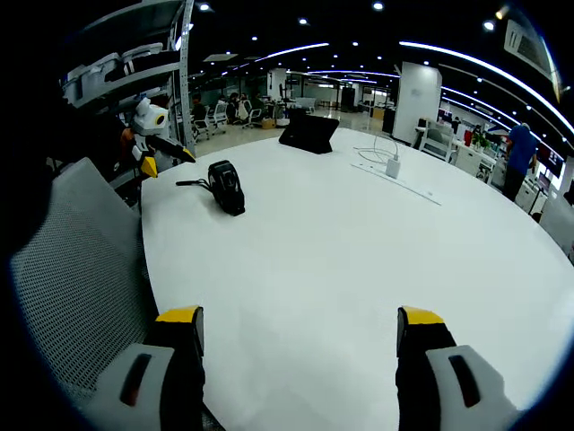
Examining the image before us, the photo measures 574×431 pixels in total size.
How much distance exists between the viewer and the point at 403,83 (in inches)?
153.44

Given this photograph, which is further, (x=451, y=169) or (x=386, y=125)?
(x=386, y=125)

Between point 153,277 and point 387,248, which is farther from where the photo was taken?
point 387,248

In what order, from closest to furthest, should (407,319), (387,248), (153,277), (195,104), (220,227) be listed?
(407,319) → (153,277) → (387,248) → (220,227) → (195,104)

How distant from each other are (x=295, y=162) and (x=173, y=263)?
1.458 feet

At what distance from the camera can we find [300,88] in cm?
529.2

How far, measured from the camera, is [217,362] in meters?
0.142

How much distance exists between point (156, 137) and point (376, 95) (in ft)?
22.755

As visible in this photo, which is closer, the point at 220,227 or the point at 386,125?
the point at 220,227

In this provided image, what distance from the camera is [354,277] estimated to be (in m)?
0.236

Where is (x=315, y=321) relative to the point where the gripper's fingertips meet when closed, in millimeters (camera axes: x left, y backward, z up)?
(-19, -62, -49)

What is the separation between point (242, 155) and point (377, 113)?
21.270ft

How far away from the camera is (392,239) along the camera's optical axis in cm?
29.4

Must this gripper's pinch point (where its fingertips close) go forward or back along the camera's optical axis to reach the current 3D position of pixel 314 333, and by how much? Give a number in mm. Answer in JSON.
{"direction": "forward", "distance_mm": 51}

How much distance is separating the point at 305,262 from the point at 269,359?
138 mm

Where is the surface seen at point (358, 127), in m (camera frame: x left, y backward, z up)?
(-1.768, -4.626, 2.567)

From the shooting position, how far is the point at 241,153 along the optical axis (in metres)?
0.640

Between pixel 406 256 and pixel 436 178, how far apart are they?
0.495 m

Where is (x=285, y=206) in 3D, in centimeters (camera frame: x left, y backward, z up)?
(1.7, -36.8, 2.8)

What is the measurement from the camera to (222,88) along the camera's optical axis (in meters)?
4.844

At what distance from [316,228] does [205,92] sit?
6.670 metres

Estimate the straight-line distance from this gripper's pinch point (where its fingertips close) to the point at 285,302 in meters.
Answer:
0.090

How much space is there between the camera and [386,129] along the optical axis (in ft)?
16.671

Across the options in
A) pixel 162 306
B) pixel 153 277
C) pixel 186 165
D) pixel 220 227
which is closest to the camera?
pixel 162 306

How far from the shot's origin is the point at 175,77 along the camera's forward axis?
98.6 cm

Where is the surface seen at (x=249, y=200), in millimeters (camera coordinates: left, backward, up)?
(92, -383, 41)

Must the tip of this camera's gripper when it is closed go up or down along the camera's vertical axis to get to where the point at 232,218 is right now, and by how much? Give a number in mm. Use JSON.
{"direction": "up", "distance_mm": 66}
